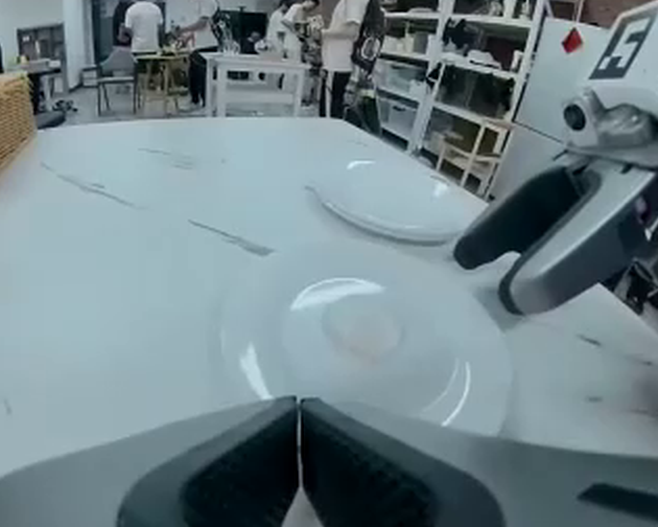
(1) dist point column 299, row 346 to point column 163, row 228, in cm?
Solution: 14.0 centimetres
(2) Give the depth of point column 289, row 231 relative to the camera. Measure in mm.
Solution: 242 millimetres
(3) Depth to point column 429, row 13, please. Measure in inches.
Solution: 100.2 inches
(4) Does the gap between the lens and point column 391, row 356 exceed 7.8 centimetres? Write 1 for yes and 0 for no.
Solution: 1
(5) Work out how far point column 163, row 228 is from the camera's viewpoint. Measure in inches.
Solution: 8.5 inches
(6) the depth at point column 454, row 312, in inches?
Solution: 7.8 inches
